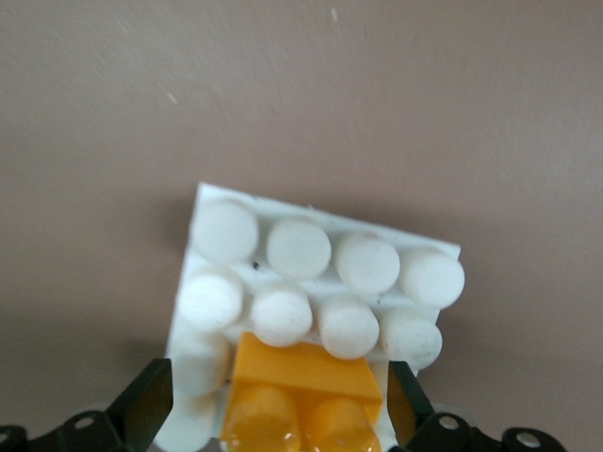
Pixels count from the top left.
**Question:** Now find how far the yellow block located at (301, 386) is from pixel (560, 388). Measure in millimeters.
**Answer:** Around 167 millimeters.

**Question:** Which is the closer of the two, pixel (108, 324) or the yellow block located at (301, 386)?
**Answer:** The yellow block located at (301, 386).

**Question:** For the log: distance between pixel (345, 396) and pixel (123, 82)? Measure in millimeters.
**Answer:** Around 163 millimeters.

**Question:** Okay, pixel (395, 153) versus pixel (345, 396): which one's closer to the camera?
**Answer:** Pixel (345, 396).

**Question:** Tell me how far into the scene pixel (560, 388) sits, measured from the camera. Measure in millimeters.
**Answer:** Around 211 millimeters.

